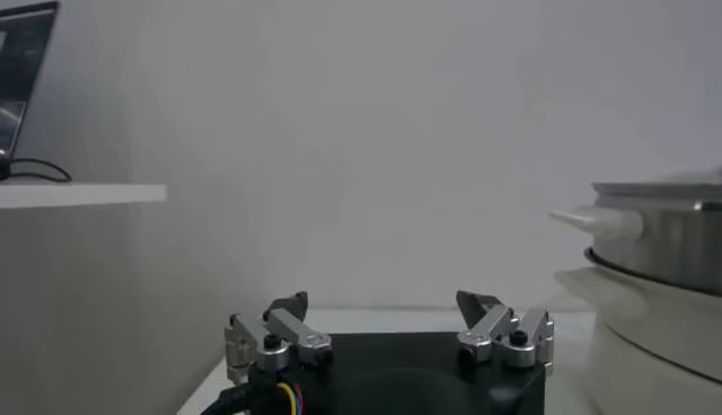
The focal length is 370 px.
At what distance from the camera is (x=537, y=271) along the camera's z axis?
637mm

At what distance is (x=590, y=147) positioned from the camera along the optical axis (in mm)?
616

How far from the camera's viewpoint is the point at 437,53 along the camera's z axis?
609mm

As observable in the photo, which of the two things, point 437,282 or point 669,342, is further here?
point 437,282

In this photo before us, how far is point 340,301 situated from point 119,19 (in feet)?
1.98

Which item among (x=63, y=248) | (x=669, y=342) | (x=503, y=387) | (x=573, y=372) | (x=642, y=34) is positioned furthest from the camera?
(x=63, y=248)

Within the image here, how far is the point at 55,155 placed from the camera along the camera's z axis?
2.088 feet

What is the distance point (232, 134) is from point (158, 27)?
215 millimetres

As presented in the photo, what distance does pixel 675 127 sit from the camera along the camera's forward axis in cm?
60.8

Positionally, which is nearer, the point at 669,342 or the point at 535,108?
the point at 669,342

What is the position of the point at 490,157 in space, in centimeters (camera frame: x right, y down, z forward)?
(21.6, -9.4, 62.2)

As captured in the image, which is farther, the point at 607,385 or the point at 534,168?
the point at 534,168

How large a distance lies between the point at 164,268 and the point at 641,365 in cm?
67.2

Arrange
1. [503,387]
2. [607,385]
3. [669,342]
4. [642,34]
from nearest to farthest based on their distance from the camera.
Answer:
[503,387], [669,342], [607,385], [642,34]

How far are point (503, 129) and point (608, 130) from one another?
0.17 meters

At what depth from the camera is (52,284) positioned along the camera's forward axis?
2.153 feet

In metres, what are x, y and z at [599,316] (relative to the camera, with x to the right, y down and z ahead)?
(0.226, 0.097, 0.349)

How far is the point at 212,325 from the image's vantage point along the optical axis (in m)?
0.66

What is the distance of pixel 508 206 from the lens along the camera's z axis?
629 mm

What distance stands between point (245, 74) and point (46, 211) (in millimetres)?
419

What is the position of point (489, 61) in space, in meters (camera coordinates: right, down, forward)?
(0.210, -0.249, 0.608)

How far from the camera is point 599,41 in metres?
0.60

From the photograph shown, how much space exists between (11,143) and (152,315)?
33.7cm
